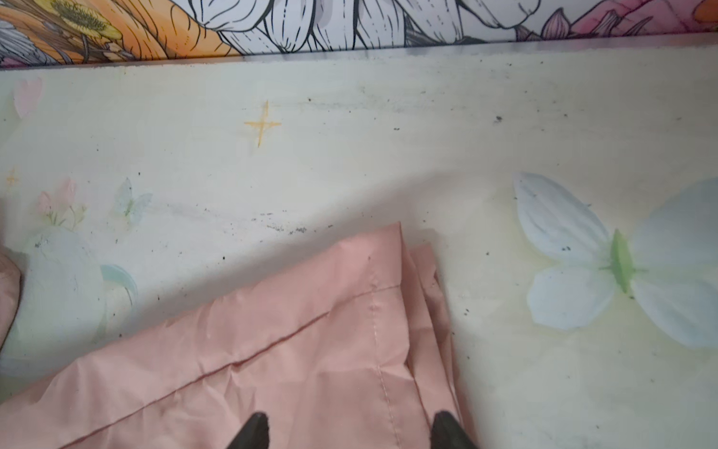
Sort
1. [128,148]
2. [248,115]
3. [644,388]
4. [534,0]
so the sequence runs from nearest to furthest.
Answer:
[644,388], [534,0], [248,115], [128,148]

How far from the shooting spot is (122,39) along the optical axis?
31.6 centimetres

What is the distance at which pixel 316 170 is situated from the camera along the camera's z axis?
0.783 feet

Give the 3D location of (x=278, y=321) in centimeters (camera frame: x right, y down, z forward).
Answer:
(-5.1, 5.7, 19.7)

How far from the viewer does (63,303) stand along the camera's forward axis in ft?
0.971

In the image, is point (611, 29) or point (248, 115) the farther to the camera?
point (248, 115)

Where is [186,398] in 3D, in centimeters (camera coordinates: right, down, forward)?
(-12.1, 11.3, 21.3)

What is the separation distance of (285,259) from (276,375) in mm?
74

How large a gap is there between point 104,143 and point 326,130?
238mm

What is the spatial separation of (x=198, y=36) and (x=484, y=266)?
0.296 metres

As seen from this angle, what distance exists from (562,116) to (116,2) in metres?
0.341

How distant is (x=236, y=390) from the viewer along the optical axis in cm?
20.5

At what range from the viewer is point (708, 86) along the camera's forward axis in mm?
178

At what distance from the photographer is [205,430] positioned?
209mm

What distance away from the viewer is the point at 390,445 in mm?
162

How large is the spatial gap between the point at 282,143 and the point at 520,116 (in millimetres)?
166

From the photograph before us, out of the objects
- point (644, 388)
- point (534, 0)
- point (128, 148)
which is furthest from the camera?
point (128, 148)

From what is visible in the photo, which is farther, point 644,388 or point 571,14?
point 571,14

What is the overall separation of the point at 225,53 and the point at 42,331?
0.306 meters

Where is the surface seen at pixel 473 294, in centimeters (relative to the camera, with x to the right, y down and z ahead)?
(6.8, 4.0, 19.2)

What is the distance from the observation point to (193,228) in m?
0.264

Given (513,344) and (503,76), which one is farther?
(503,76)

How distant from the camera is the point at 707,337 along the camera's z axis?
0.158 m
